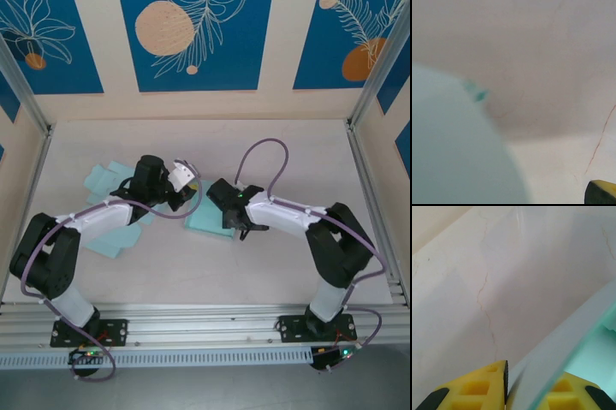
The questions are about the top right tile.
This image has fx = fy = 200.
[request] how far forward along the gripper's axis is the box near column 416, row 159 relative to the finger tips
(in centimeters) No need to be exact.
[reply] 5
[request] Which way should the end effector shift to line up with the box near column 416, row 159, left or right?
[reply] left
